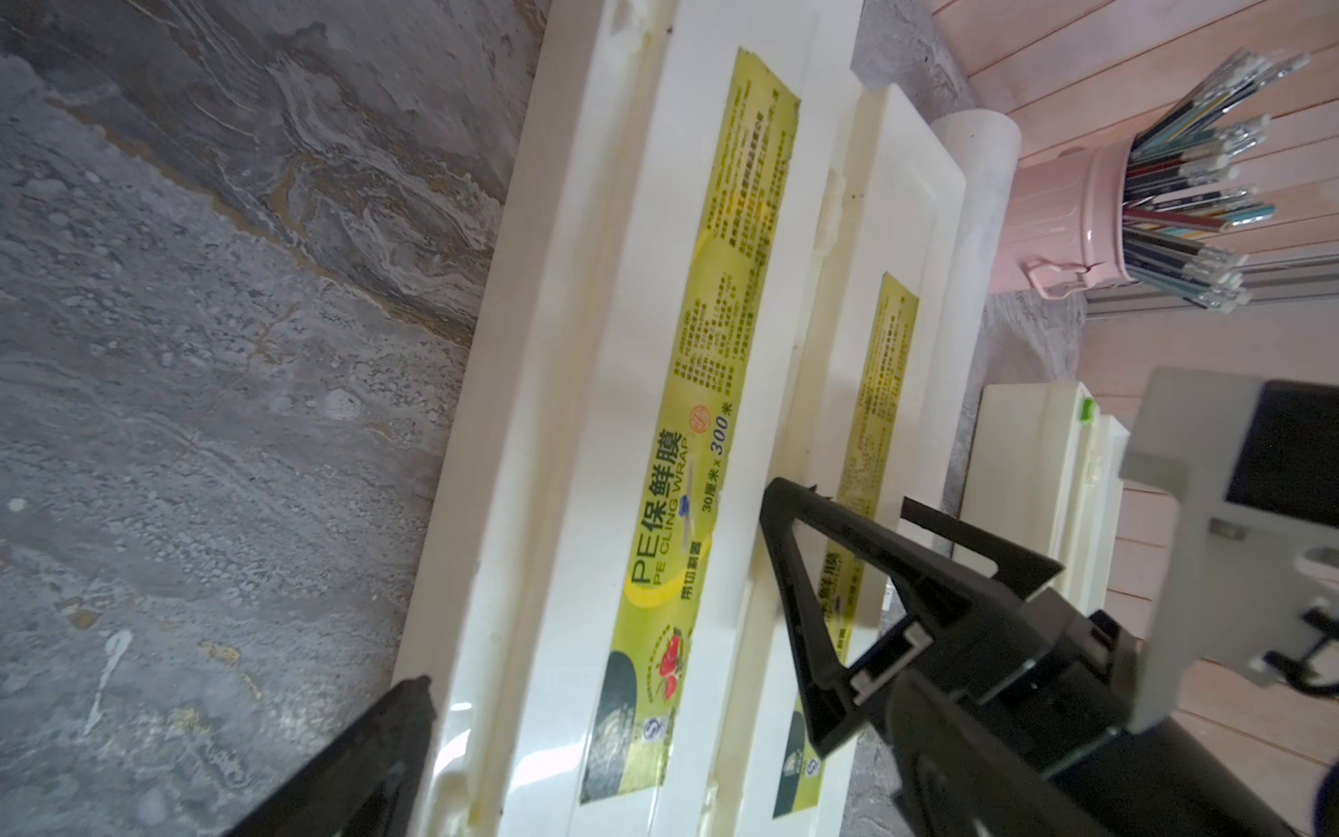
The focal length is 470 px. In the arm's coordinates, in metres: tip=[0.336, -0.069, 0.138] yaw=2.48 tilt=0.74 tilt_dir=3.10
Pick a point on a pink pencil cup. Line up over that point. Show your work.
Pink pencil cup: pixel (1057, 257)
Going straight down, the gripper lands at: (576, 625)
Offset right in the picture ≈ 0.390 m
Offset up in the picture ≈ 0.149 m
Picture right, in the arm's axes = (cos(yaw), sin(yaw)) = (cos(2.48), sin(2.48)) = (-0.789, 0.614)
Picture up, in the arm's axes = (-sin(yaw), cos(yaw)) = (-0.614, -0.789)
Move = offset right × picture right + offset up × picture up = 0.390 × (-0.789, 0.614) + 0.149 × (-0.614, -0.789) = (-0.399, 0.122) m
Target = tip + move = (0.336, -0.069) + (-0.399, 0.122) = (-0.063, 0.053) m
Distance to move = √((-0.399)² + 0.122²) = 0.417 m
Lined up before moving (within 0.02 m)? 0.417 ≥ 0.02, so no
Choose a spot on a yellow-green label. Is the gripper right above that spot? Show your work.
Yellow-green label: pixel (722, 294)
Going straight down, the gripper lands at: (576, 625)
Offset right in the picture ≈ 0.050 m
Offset up in the picture ≈ 0.086 m
Picture right, in the arm's axes = (cos(yaw), sin(yaw)) = (cos(2.48), sin(2.48)) = (-0.789, 0.614)
Picture up, in the arm's axes = (-sin(yaw), cos(yaw)) = (-0.614, -0.789)
Move = offset right × picture right + offset up × picture up = 0.050 × (-0.789, 0.614) + 0.086 × (-0.614, -0.789) = (-0.092, -0.037) m
Target = tip + move = (0.336, -0.069) + (-0.092, -0.037) = (0.244, -0.106) m
Distance to move = √((-0.092)² + (-0.037)²) = 0.099 m
Lined up (within 0.02 m)? 0.099 ≥ 0.02, so no
